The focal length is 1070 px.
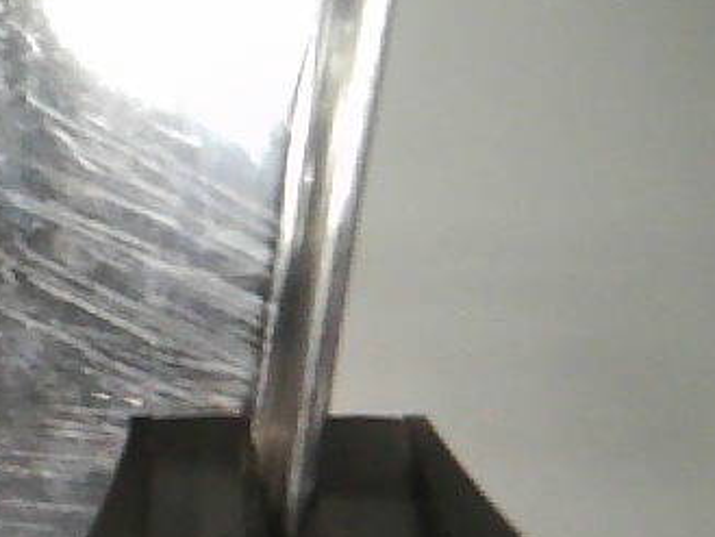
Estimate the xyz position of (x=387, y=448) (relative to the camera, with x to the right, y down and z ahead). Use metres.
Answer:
(0.003, 0.017, 0.102)

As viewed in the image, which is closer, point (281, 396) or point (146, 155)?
point (281, 396)

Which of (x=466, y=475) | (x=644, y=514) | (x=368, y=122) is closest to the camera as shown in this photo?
(x=466, y=475)

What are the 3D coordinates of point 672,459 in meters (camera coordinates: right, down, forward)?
(0.299, 0.182, 1.082)

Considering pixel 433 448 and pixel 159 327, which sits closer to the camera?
pixel 433 448

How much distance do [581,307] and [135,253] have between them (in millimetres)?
1007

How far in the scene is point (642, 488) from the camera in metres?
1.070

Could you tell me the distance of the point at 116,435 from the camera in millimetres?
170

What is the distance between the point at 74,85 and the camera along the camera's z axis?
0.164 meters

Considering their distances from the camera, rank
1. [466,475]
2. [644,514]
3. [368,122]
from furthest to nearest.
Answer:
[644,514] → [368,122] → [466,475]

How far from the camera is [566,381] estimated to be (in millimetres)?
1108

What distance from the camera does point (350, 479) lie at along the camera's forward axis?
98 millimetres

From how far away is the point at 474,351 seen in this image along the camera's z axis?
112.1 cm

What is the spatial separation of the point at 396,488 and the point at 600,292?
107.3 centimetres

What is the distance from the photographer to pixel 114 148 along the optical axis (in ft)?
0.537

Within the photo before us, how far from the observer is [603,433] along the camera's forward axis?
1.088 metres

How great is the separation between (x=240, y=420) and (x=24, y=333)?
0.075 meters

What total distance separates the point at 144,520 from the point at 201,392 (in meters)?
0.071

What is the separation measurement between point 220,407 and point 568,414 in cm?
96.6

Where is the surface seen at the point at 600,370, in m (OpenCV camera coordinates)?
(0.241, 0.101, 1.113)

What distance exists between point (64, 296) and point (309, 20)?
59 millimetres

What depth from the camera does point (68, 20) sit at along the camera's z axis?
163mm

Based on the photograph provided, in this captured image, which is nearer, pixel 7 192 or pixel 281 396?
pixel 281 396
